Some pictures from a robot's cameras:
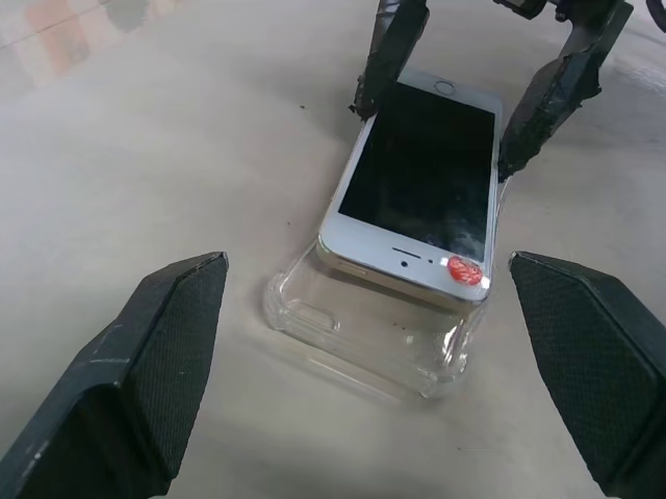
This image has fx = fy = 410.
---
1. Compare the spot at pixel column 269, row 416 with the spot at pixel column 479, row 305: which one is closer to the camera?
Between the spot at pixel column 269, row 416 and the spot at pixel column 479, row 305, the lens is nearest to the spot at pixel column 269, row 416.
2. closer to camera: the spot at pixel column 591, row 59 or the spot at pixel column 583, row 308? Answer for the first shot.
Between the spot at pixel column 591, row 59 and the spot at pixel column 583, row 308, the one closer to the camera is the spot at pixel column 583, row 308.
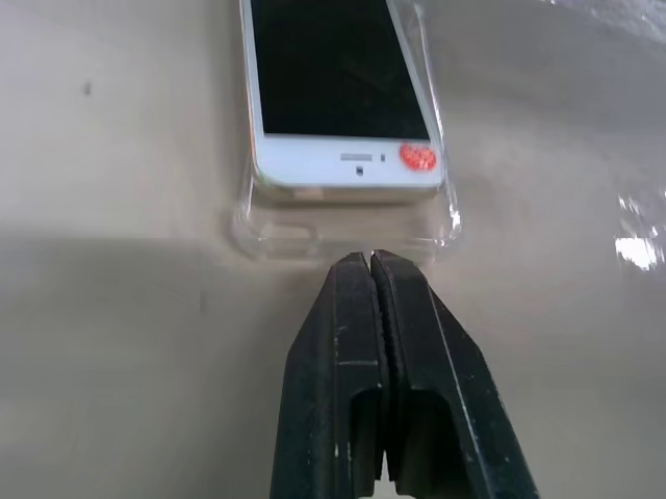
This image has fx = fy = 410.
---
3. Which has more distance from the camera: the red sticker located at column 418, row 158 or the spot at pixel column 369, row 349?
Of the spot at pixel column 369, row 349 and the red sticker located at column 418, row 158, the more remote from the camera is the red sticker located at column 418, row 158.
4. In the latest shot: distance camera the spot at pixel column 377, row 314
From the lens, the spot at pixel column 377, row 314 is about 7 cm away.
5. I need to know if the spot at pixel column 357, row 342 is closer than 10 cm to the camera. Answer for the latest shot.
yes
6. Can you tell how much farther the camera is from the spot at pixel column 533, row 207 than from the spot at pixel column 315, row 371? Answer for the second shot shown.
Subtracting the depth of the spot at pixel column 315, row 371 from that of the spot at pixel column 533, row 207 gives 7 cm.
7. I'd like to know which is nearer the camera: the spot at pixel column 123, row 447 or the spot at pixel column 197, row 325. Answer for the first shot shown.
Of the spot at pixel column 123, row 447 and the spot at pixel column 197, row 325, the lower depth value goes to the spot at pixel column 123, row 447.
